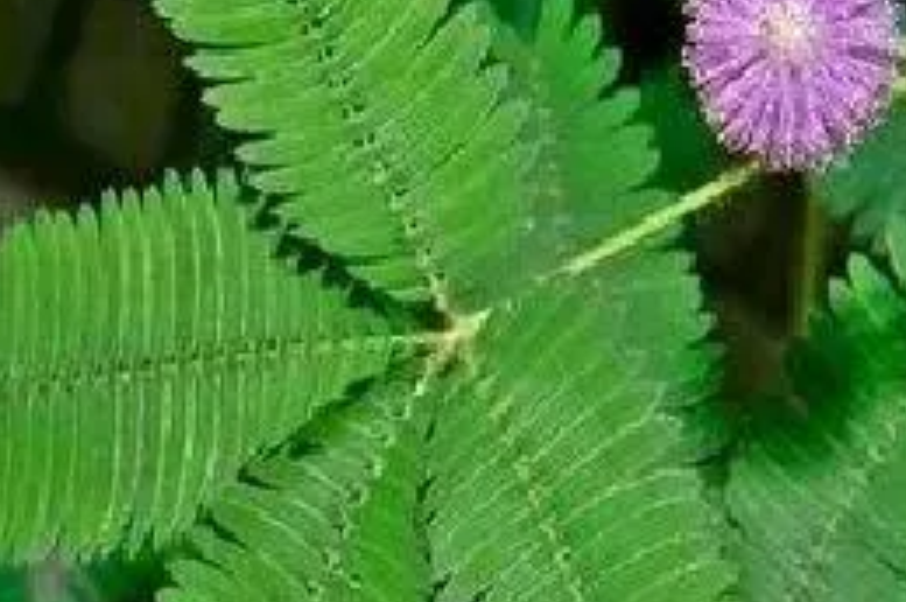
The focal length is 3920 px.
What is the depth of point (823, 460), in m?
0.31
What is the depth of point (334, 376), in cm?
27.8
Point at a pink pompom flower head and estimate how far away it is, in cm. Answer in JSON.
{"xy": [792, 36], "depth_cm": 25.4}
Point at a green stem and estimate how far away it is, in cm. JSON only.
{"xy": [659, 222], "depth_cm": 27.3}
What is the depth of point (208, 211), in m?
0.28
